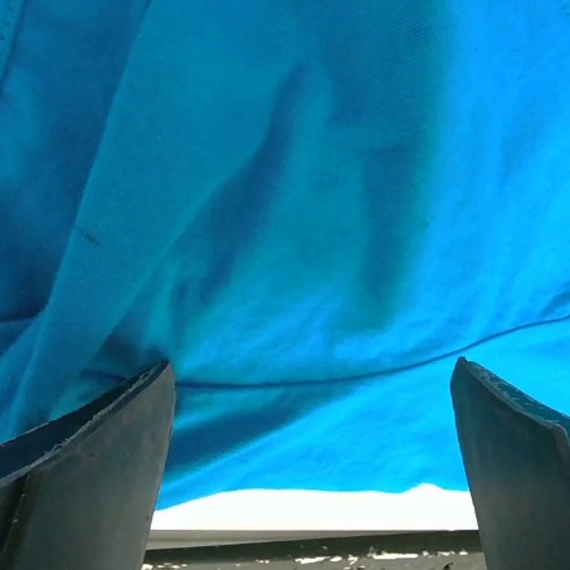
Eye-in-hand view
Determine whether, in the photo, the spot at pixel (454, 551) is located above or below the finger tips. below
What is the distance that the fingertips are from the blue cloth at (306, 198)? 47 mm
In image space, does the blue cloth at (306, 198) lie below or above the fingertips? above
